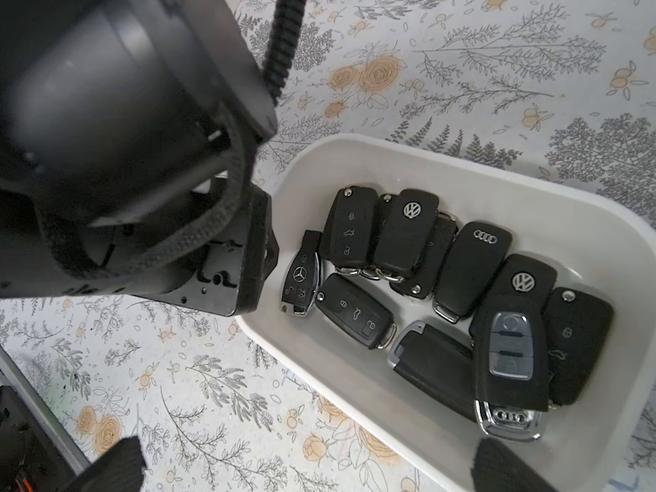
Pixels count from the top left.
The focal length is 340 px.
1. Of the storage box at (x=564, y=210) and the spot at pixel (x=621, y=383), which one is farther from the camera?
The more distant is the storage box at (x=564, y=210).
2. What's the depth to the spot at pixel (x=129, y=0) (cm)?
Somewhere near 6.4 centimeters.
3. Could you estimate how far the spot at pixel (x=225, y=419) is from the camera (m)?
Around 0.297 meters.
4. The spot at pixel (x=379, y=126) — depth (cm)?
The depth is 34.8 centimeters.
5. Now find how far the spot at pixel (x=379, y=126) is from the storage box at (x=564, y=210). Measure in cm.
18.7 centimeters
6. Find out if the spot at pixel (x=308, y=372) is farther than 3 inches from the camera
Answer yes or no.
yes
